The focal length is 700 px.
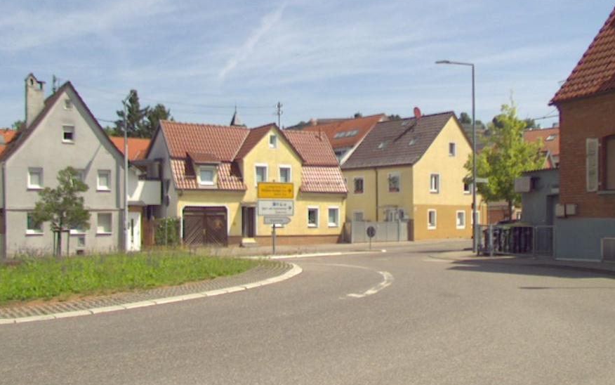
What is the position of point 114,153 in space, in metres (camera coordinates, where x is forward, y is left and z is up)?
(37.22, 10.32, 1.99)

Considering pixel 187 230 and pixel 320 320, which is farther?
pixel 187 230

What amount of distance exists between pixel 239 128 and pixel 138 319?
3743cm

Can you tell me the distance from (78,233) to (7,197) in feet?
12.7

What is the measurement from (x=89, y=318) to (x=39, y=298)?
211 cm

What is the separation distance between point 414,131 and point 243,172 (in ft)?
52.9

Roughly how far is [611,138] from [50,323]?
16.7 m

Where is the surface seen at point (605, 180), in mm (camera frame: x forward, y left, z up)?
(20087, -8439, 300)

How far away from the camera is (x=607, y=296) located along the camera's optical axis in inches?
435

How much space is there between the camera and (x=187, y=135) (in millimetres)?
43221

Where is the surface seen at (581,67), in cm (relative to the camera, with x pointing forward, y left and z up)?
(2182, -839, 372)

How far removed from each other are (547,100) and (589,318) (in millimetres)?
14180

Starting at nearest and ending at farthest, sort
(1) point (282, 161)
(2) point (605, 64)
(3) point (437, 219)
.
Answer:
(2) point (605, 64), (1) point (282, 161), (3) point (437, 219)

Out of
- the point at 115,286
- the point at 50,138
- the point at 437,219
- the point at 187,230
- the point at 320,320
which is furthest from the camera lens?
the point at 437,219

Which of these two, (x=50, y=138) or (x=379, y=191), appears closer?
(x=50, y=138)

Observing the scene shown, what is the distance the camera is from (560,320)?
8.65 meters

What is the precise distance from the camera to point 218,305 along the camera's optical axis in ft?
31.7

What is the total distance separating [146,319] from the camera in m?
8.76

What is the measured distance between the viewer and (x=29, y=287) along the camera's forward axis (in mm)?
11249

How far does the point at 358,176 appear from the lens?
53.7 metres

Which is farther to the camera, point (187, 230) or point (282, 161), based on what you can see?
point (282, 161)

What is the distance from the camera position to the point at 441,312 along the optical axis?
30.4ft

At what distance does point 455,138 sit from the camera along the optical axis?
5287cm
